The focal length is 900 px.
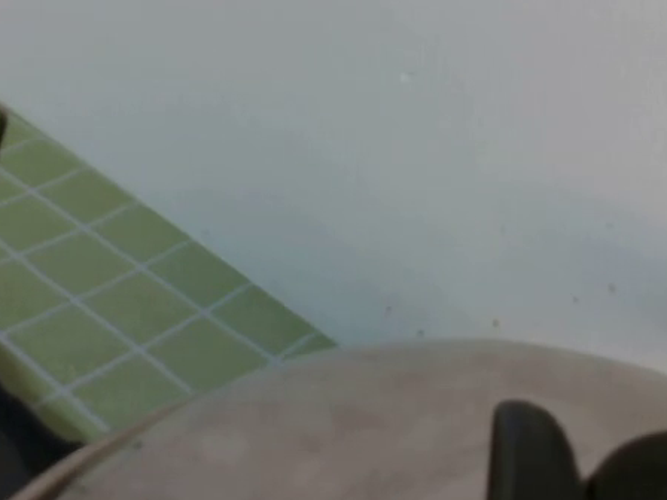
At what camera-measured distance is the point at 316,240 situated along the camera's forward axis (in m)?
0.44

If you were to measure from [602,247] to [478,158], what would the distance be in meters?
0.06

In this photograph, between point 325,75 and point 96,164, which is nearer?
point 325,75

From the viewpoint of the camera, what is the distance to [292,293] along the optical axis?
1.518 feet

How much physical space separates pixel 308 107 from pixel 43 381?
163 millimetres

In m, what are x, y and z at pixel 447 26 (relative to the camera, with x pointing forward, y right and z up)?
(0.335, 0.042, 0.083)

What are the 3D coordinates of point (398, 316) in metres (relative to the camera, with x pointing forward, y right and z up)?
(0.427, 0.031, -0.031)

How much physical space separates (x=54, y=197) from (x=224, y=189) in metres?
0.10

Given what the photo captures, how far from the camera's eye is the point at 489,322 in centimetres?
39.5

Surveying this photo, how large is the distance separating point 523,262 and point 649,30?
0.363 feet

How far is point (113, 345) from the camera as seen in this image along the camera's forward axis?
1.330 ft

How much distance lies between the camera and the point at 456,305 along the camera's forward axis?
40.4 cm

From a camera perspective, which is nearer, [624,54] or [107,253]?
[624,54]

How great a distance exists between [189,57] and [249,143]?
0.05m

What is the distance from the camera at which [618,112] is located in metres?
0.31

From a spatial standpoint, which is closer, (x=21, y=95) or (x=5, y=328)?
(x=5, y=328)

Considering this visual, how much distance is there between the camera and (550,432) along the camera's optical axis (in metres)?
0.10

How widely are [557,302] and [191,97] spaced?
21.2 cm

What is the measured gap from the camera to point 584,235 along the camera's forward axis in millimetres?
340

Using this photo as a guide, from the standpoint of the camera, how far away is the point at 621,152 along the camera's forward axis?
0.31 meters

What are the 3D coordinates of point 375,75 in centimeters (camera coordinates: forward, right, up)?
(36.7, 1.7, 7.1)
